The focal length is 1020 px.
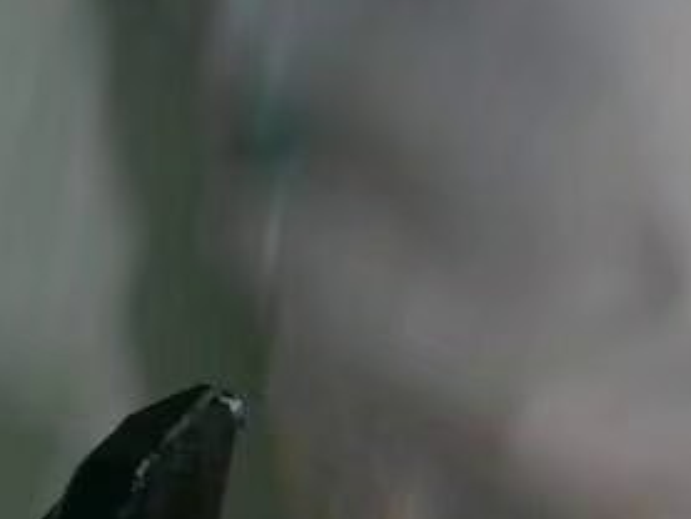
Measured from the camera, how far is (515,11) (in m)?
0.099

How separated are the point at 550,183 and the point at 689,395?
2.8 centimetres

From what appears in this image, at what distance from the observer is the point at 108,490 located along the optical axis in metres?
0.091

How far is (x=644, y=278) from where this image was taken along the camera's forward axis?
10.5cm

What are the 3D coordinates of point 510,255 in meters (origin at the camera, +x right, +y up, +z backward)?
(0.017, 0.000, -0.105)

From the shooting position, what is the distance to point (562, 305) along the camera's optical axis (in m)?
0.107

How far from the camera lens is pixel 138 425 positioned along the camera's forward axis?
0.109 metres

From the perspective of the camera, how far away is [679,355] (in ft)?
0.344

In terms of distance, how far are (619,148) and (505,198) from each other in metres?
0.012

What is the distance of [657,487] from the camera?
103 mm

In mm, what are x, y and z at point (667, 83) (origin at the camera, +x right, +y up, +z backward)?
(31, 17, -95)

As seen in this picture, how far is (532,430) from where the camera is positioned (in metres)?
0.109

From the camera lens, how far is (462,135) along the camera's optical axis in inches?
4.02

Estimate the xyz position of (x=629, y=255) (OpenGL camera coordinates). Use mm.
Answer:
(30, 0, -106)
